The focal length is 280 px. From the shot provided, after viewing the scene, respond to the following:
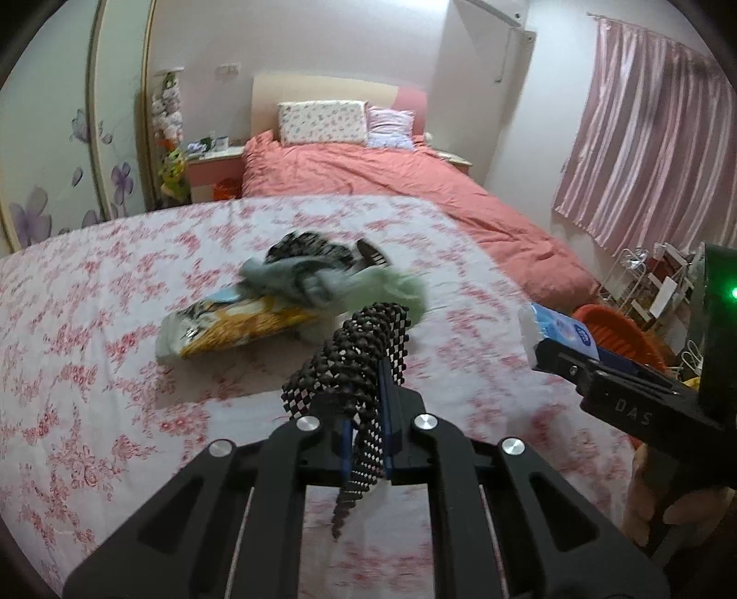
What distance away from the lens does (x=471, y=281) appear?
324mm

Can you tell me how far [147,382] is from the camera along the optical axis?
159 mm

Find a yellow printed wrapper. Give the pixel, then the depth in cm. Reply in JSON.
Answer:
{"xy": [231, 327], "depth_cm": 17.9}

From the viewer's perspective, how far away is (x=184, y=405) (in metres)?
0.157

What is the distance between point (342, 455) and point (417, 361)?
0.161 metres

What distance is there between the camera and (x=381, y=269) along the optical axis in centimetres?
24.4

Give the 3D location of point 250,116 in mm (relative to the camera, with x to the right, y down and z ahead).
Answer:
(-853, -1337, 1617)

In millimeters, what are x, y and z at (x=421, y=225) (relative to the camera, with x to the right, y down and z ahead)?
(82, -115, 416)

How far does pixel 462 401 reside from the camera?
199mm

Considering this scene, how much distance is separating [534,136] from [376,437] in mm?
3165

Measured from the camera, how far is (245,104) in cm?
158.9

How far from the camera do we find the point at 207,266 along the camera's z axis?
0.882 feet

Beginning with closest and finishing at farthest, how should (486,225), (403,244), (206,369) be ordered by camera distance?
1. (206,369)
2. (403,244)
3. (486,225)

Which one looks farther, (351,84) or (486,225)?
(351,84)

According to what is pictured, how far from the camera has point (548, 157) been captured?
2.094 metres

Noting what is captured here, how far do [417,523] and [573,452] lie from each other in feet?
0.487

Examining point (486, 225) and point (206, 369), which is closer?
point (206, 369)

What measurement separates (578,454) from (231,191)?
1905 millimetres
